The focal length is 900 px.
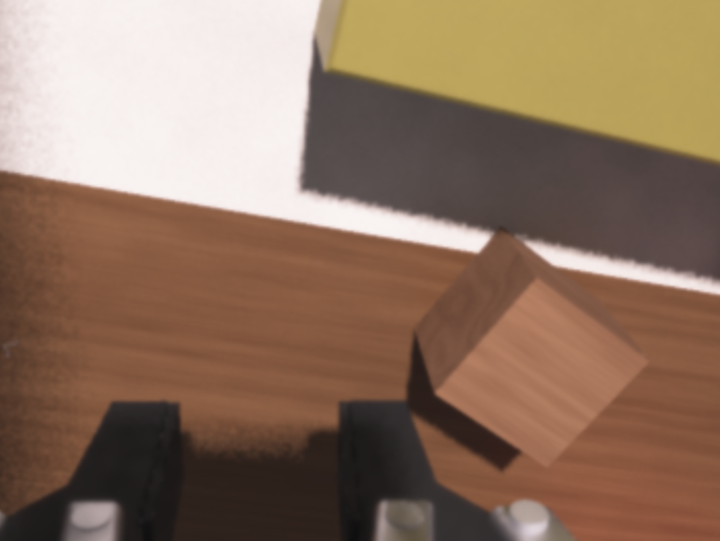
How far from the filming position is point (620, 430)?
0.205 metres

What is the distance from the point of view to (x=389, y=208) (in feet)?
0.596

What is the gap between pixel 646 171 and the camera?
0.601 feet

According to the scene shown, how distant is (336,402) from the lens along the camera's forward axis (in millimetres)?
197

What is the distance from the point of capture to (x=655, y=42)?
124 millimetres

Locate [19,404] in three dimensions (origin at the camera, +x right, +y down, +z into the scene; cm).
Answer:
(-7.4, 2.9, 19.1)

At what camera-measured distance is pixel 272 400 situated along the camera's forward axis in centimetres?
19.6

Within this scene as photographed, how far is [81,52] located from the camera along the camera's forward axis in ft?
0.544

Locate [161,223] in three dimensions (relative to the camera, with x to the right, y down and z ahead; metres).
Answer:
(-0.040, -0.009, 0.179)

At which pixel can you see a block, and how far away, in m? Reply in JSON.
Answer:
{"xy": [525, 348], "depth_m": 0.163}

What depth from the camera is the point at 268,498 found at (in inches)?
8.07
